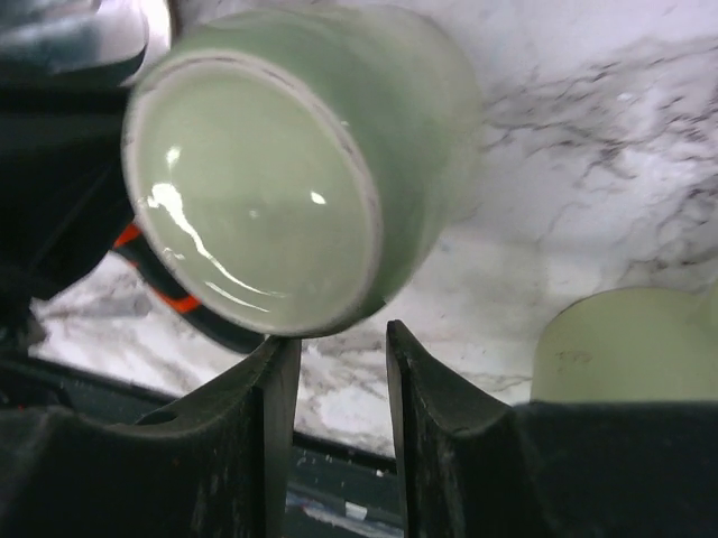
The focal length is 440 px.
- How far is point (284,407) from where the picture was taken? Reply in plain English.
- In camera coordinates, point (284,407) has a depth of 4.3 in.
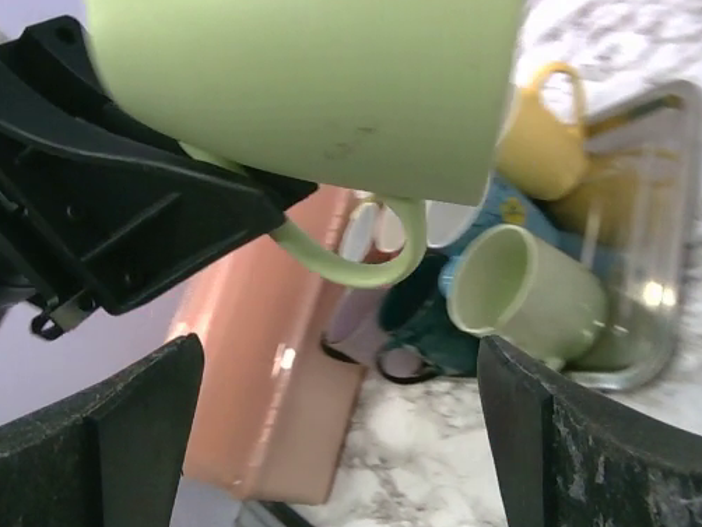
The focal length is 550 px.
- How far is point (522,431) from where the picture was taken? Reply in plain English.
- In camera coordinates, point (522,431) has a depth of 4.2 in.
